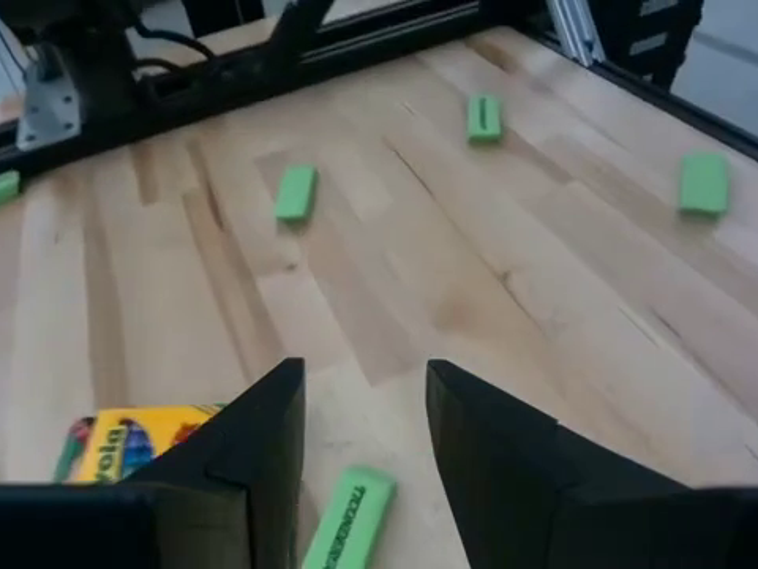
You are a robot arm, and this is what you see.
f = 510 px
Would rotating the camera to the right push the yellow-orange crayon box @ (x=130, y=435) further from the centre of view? yes
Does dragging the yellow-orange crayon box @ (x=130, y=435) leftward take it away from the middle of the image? yes
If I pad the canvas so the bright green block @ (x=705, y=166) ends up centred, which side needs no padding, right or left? left
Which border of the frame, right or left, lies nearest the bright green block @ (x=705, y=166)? right
